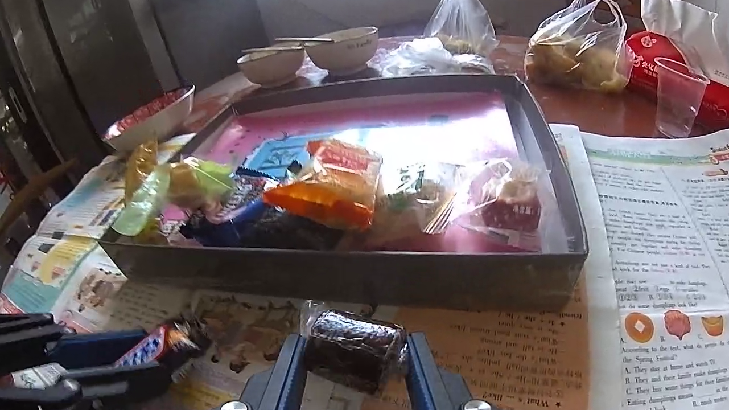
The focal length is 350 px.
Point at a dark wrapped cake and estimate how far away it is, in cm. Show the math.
Location: (353, 353)
Opposite edges: (307, 340), (398, 362)
Span in pixels = sqrt((398 - 307)^2 + (362 - 340)^2) = 94 px
True span ≈ 3.1 cm
Distance from the camera = focal length * true span / span in pixels = 350 * 3.1 / 94 = 11.5 cm
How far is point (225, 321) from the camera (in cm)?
18.7
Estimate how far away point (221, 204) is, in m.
0.21
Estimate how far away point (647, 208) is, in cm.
18.1
